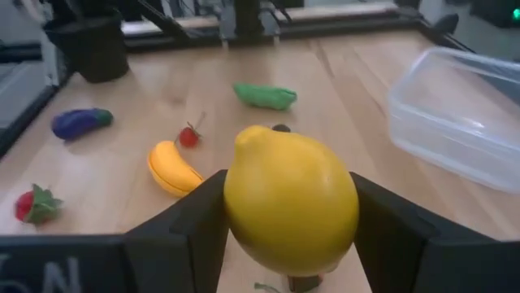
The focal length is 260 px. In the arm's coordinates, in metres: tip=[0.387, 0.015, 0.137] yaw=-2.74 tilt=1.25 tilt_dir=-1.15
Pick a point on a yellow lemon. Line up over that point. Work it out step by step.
Yellow lemon: pixel (290, 199)
Where the gripper would land: (284, 189)
Error right in the image ≈ 0.000 m
Error up in the image ≈ -0.025 m
Image right, in the arm's axes = (cos(yaw), sin(yaw)) = (cos(-2.74), sin(-2.74)) = (-0.920, -0.391)
Image up, in the arm's axes = (-sin(yaw), cos(yaw)) = (0.391, -0.920)
Move = error right * image right + error up * image up = 0.000 * (-0.920, -0.391) + (-0.025) * (0.391, -0.920) = (-0.010, 0.023) m
Goal = tip + move = (0.387, 0.015) + (-0.010, 0.023) = (0.377, 0.038) m
Distance to move = sqrt((-0.010)^2 + 0.023^2) = 0.025 m
Lined up already (within 0.02 m)? 0.025 >= 0.02, so no
